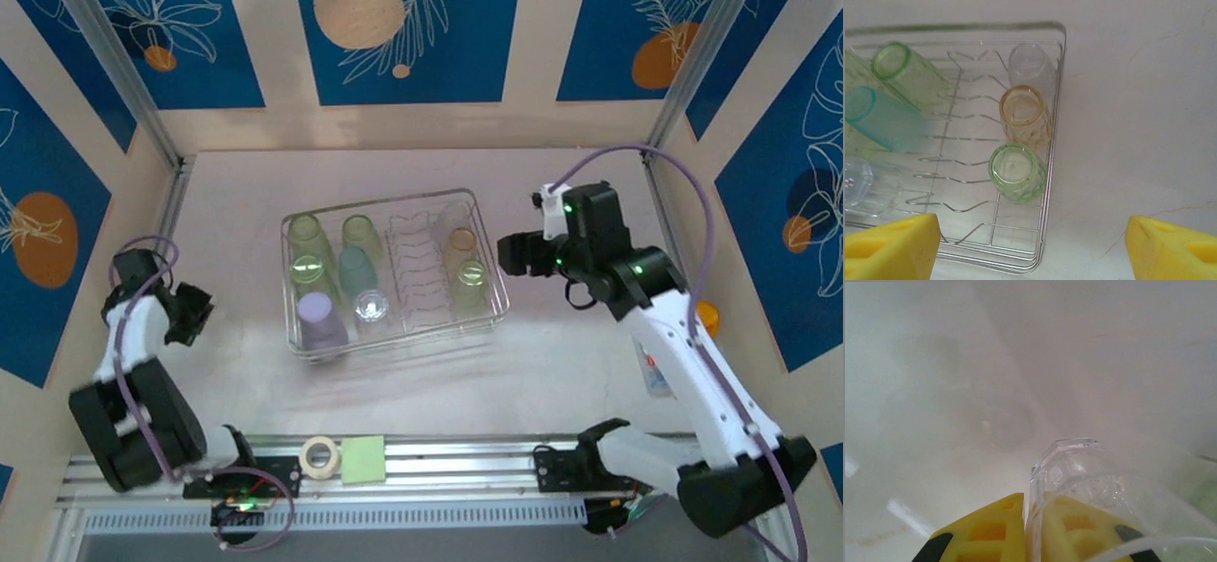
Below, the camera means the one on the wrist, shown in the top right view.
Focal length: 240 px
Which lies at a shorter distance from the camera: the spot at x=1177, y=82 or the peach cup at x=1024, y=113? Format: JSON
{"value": "peach cup at x=1024, y=113"}
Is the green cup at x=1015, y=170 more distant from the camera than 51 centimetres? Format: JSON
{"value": false}
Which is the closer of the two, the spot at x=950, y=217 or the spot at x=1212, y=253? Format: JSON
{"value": "spot at x=1212, y=253"}
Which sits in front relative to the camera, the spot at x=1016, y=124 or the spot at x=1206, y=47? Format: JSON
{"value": "spot at x=1016, y=124"}
